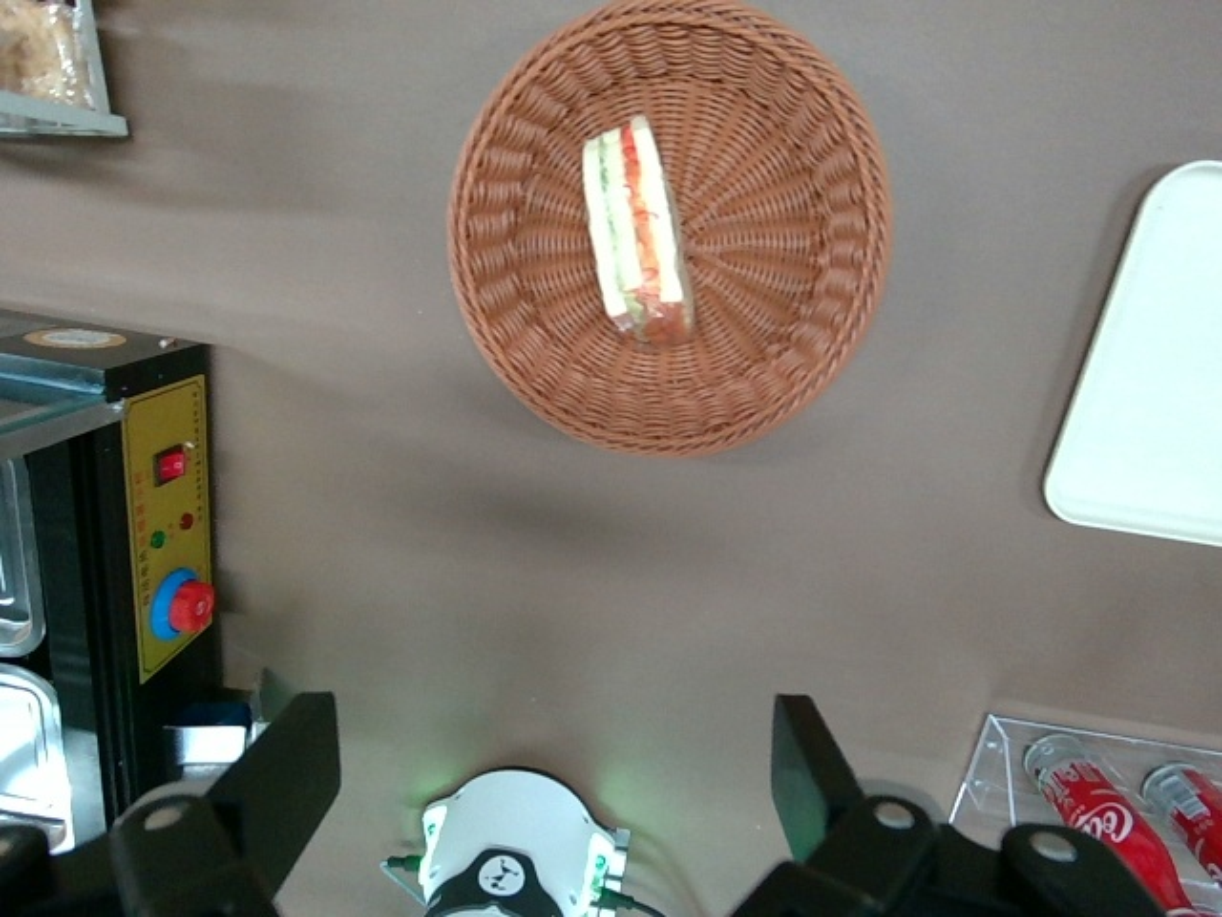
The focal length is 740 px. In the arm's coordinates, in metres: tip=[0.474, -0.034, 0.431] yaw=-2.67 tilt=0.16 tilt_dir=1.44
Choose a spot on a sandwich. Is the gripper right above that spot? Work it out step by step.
Sandwich: at (638, 230)
Spot straight below the gripper: (645, 377)
Error right in the image: about -0.001 m
Error up in the image: about 0.105 m
Image right, in the arm's axes = (cos(yaw), sin(yaw)) = (cos(-2.67), sin(-2.67)) = (-0.891, -0.454)
Image up, in the arm's axes = (-sin(yaw), cos(yaw)) = (0.454, -0.891)
Move = error right * image right + error up * image up = -0.001 * (-0.891, -0.454) + 0.105 * (0.454, -0.891) = (0.049, -0.093) m
New position = tip + move = (0.474, -0.034) + (0.049, -0.093) = (0.523, -0.127) m
Length of the move = sqrt(0.049^2 + (-0.093)^2) = 0.105 m
Lined up (within 0.02 m)? 0.105 >= 0.02, so no
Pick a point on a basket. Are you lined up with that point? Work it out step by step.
Basket: at (764, 344)
Spot straight below the gripper: (645, 377)
Error right in the image: about 0.088 m
Error up in the image: about 0.025 m
Image right, in the arm's axes = (cos(yaw), sin(yaw)) = (cos(-2.67), sin(-2.67)) = (-0.891, -0.454)
Image up, in the arm's axes = (-sin(yaw), cos(yaw)) = (0.454, -0.891)
Move = error right * image right + error up * image up = 0.088 * (-0.891, -0.454) + 0.025 * (0.454, -0.891) = (-0.067, -0.062) m
New position = tip + move = (0.474, -0.034) + (-0.067, -0.062) = (0.407, -0.096) m
Length of the move = sqrt((-0.067)^2 + (-0.062)^2) = 0.091 m
Lined up (within 0.02 m)? 0.091 >= 0.02, so no
